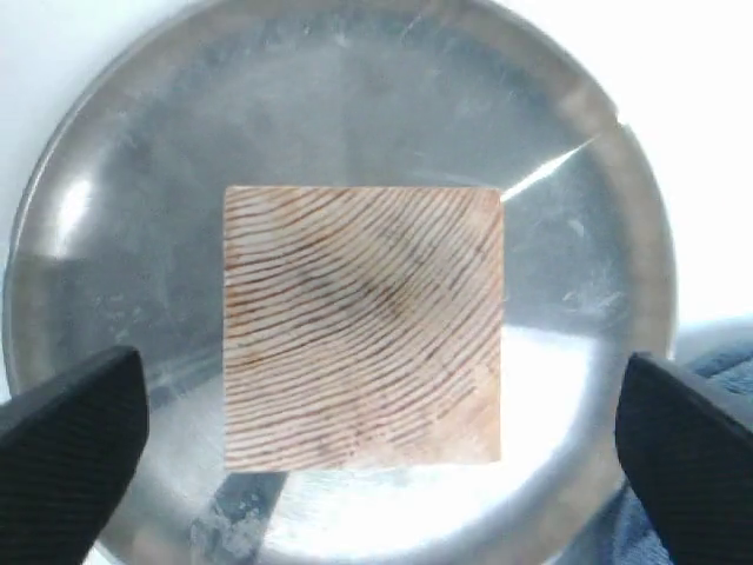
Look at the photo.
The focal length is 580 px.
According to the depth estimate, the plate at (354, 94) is twenty-three centimetres from the camera.
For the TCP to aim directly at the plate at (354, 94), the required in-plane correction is one centimetre to the left and five centimetres up.
